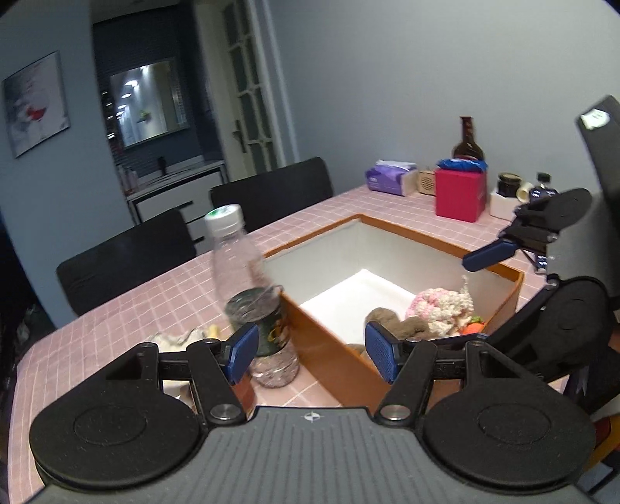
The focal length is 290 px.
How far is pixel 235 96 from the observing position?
180.7 centimetres

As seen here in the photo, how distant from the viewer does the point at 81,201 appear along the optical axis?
1423 millimetres

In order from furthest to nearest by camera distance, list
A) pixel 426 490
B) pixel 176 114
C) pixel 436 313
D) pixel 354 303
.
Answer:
pixel 176 114 > pixel 354 303 > pixel 436 313 > pixel 426 490

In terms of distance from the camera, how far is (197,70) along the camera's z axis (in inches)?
72.06

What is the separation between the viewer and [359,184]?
1157 mm

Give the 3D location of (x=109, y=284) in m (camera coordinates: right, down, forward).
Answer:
(-0.543, 0.071, 0.636)

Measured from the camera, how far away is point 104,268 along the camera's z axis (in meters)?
0.631

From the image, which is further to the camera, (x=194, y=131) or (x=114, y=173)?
(x=194, y=131)

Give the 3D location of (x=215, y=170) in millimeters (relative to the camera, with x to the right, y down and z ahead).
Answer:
(-748, -678, 2087)

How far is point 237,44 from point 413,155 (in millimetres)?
1474

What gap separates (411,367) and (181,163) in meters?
2.720

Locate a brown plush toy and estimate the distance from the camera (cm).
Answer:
[403, 325], 32.2 cm

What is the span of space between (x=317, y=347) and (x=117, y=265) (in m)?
0.645

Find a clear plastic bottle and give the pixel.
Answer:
(248, 294)

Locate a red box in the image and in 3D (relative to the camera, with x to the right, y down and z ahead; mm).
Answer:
(458, 193), at (357, -158, 639)

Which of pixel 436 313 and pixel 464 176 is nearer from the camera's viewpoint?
pixel 436 313

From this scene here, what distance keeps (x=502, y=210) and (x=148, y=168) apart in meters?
2.536

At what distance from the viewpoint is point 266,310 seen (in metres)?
0.288

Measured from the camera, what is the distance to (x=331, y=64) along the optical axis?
0.949m

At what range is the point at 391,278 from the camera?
489 mm
